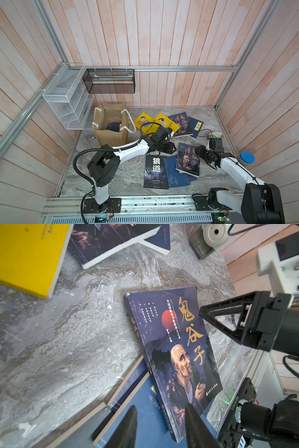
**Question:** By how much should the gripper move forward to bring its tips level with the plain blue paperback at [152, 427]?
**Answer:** 1.8 inches

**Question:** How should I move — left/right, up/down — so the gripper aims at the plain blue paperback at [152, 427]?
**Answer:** 0.5 inches to the left, 4.0 inches down

